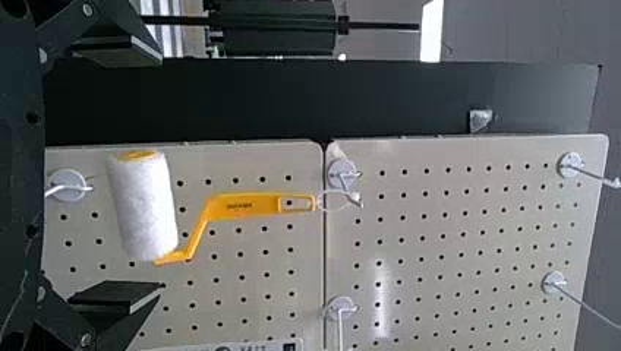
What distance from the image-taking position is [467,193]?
0.404 meters

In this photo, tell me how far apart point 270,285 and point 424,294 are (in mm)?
206

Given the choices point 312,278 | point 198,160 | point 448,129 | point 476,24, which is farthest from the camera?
point 476,24

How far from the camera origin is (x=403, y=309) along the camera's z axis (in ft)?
1.376

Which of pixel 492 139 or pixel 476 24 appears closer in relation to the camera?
pixel 492 139

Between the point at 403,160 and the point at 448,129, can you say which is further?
the point at 448,129

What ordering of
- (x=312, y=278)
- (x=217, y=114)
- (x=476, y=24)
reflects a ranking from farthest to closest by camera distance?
(x=476, y=24) → (x=312, y=278) → (x=217, y=114)

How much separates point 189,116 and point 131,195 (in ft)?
0.493

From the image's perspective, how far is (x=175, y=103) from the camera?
350mm

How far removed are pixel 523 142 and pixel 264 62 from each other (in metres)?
0.343

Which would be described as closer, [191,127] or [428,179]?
[191,127]

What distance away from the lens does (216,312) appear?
372mm

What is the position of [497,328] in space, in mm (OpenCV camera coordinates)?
(270, 224, 455)

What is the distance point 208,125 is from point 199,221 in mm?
137

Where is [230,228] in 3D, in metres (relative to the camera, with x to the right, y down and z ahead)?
(-0.090, 0.062, 0.357)

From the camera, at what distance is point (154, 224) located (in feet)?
0.783

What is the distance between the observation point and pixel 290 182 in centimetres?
36.0

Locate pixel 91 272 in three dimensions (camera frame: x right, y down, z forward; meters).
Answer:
(-0.235, 0.106, 0.337)

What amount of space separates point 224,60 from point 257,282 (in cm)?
25.9

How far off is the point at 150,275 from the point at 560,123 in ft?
1.880

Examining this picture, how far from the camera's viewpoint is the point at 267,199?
0.272 meters

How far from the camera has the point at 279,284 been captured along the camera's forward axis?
381mm

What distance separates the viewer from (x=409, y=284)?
414 millimetres
